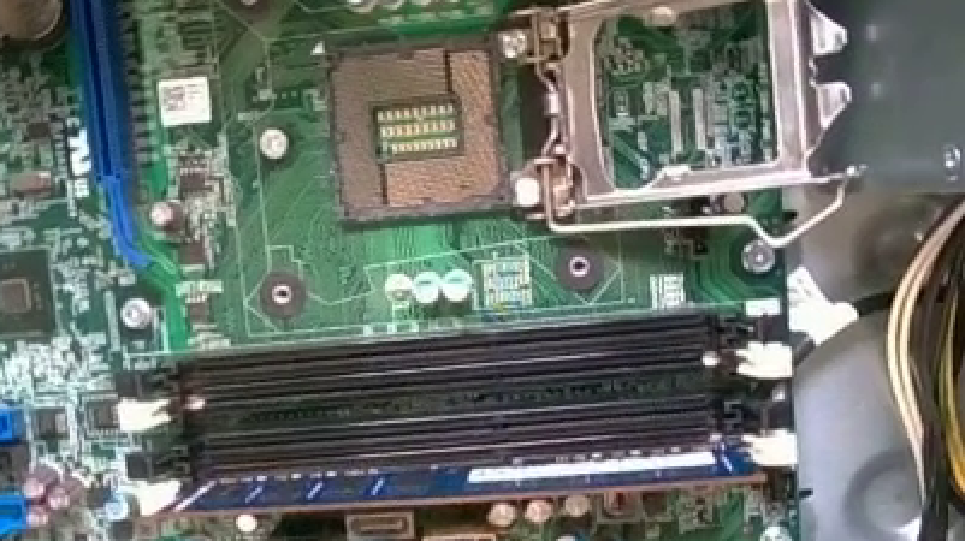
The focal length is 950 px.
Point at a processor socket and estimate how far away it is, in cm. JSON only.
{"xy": [431, 131], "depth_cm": 23.5}
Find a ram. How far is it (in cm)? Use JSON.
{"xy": [470, 479], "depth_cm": 21.9}
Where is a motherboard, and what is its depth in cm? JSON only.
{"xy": [253, 241], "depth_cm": 24.3}
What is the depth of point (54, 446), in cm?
25.5
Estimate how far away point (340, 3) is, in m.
0.23
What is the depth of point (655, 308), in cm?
23.5
